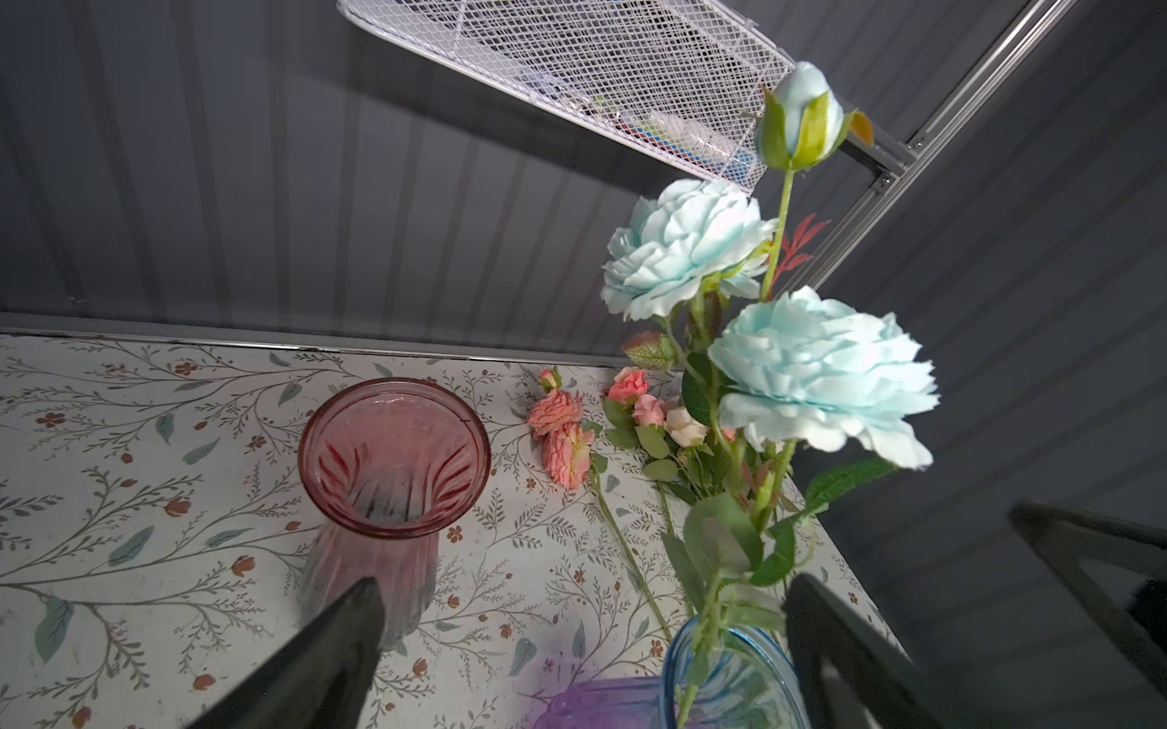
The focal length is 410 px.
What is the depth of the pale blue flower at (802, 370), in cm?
13.6
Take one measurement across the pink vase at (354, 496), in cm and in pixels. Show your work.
Real size ~ 7.5 cm
Endpoints: (299, 471), (440, 536)
Apparent size = sqrt((440 - 299)**2 + (536 - 471)**2) = 155 px
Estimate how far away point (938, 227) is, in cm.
63.2
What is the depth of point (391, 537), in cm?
20.3
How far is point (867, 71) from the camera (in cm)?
53.0
